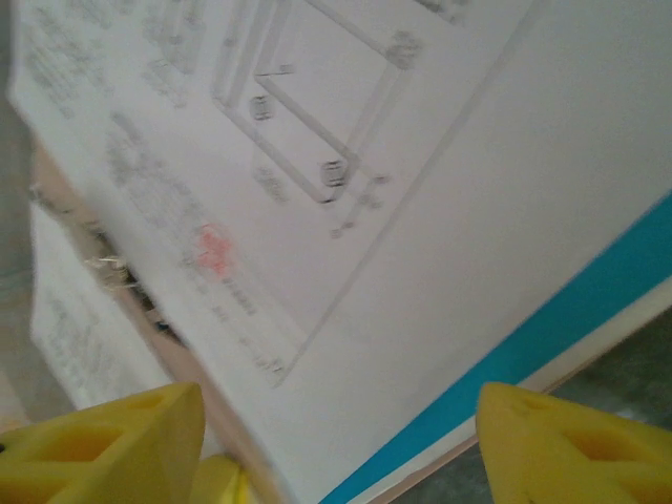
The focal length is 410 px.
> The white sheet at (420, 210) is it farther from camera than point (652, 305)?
Yes
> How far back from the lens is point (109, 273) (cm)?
Its depth is about 23.4 centimetres.
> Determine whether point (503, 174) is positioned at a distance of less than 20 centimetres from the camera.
Yes
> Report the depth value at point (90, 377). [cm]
It's about 34.8 centimetres away.
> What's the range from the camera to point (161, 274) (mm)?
About 212 millimetres.
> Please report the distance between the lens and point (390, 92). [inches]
Estimated at 4.2 inches.
